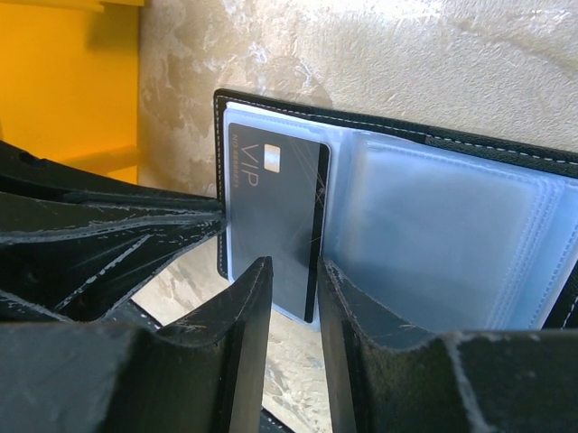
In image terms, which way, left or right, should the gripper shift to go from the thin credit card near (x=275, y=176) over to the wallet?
right
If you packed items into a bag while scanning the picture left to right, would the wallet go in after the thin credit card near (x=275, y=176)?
yes
